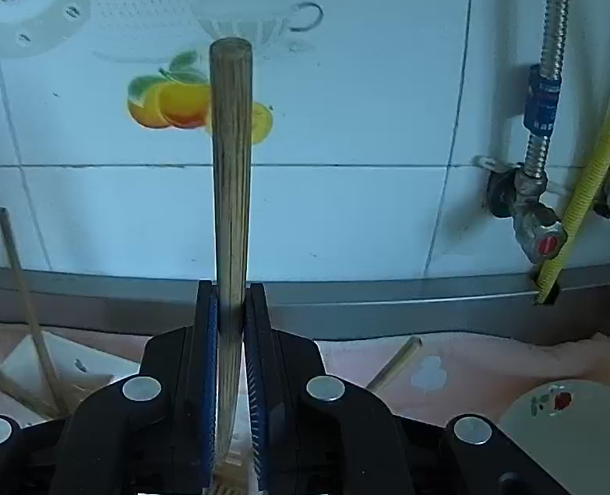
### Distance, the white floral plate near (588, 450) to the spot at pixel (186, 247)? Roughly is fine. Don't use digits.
Forty-one centimetres

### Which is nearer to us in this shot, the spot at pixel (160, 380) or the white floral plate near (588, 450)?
The spot at pixel (160, 380)

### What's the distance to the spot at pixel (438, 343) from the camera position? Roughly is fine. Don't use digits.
Forty-one centimetres

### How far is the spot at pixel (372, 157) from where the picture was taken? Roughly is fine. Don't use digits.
Thirty-four centimetres

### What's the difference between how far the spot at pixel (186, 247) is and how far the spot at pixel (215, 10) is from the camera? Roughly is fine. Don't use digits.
Eleven centimetres

